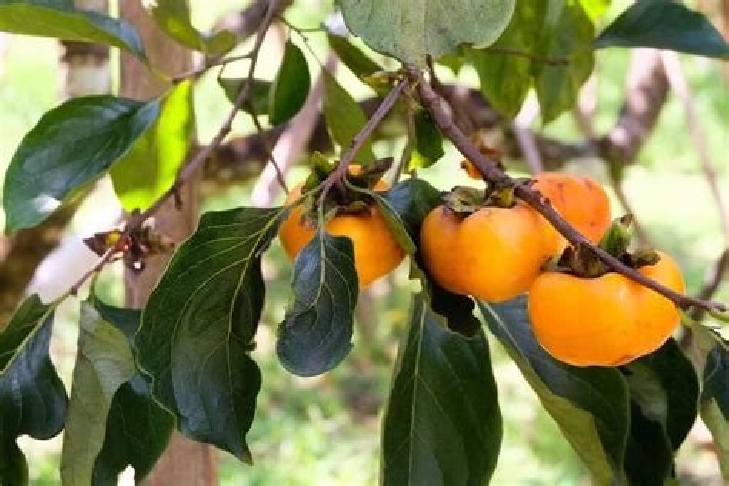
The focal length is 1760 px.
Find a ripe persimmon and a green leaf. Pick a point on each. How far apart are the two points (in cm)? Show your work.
Ripe persimmon: at (603, 314), depth ≈ 79.0 cm
Green leaf: at (209, 328), depth ≈ 86.9 cm
Difference across the image ≈ 18.4 cm
Depth difference = 86.9 - 79.0 = 7.9 cm
Straight-line distance = sqrt(difference across the image^2 + depth difference^2) = sqrt(18.4^2 + 7.9^2) = 20.0 cm
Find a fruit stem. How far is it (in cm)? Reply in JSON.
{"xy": [362, 139], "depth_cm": 86.2}
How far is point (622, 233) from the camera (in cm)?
82.6
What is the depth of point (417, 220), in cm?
84.8
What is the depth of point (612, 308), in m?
0.789
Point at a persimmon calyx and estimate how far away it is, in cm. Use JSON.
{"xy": [611, 245], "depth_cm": 82.9}
